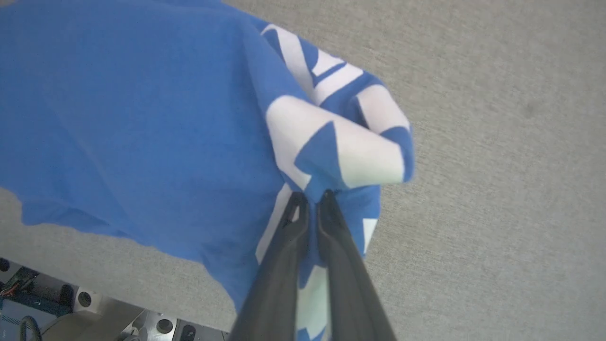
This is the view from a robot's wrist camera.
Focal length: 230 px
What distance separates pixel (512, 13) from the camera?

14.6 centimeters

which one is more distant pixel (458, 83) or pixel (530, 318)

Pixel (530, 318)

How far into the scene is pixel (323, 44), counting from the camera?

14.0 centimeters

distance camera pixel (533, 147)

15.5 centimeters

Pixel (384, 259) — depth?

15.7 centimeters

